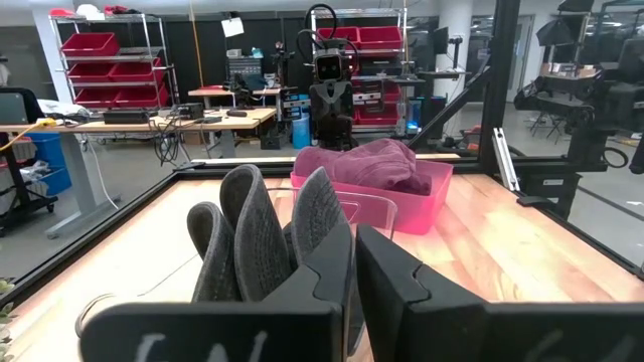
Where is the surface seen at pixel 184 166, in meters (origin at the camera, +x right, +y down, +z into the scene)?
(-0.357, -0.045, 0.829)

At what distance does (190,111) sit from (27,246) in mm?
1484

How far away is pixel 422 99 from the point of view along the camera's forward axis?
4290 millimetres

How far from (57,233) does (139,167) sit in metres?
1.503

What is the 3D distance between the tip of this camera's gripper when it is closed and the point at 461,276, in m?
0.350

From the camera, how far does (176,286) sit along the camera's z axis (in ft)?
1.312

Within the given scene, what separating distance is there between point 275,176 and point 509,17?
0.601 m

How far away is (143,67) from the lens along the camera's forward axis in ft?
15.556

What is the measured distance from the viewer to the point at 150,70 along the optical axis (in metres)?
4.706

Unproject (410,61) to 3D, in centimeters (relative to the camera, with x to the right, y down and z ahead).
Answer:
(116.2, -166.1, 441.4)

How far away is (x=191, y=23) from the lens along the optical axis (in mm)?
4777

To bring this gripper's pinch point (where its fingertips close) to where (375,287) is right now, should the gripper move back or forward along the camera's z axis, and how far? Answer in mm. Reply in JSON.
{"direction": "back", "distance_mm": 30}

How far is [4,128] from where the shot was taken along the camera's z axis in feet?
6.784

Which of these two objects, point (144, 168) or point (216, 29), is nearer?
point (144, 168)

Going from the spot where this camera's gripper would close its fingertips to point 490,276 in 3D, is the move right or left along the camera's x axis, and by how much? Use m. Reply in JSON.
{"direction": "right", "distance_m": 0.197}

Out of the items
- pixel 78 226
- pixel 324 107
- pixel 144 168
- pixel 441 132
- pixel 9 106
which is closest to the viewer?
pixel 324 107

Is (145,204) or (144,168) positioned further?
(144,168)

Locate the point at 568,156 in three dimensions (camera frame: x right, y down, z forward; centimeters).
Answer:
(60.0, -6.8, 79.5)

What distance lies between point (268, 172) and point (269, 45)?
4.638 m

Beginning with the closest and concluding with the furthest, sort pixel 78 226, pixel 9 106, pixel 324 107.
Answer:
pixel 324 107
pixel 9 106
pixel 78 226

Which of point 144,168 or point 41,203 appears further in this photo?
point 144,168

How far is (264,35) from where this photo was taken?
4.855m

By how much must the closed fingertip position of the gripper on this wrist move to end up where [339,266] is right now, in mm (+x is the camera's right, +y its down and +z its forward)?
(-7, 0, -36)

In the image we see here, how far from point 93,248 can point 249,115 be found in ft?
6.121

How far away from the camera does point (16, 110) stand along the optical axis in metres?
2.129

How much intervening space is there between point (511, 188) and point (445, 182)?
0.215m

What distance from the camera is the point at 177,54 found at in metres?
4.867
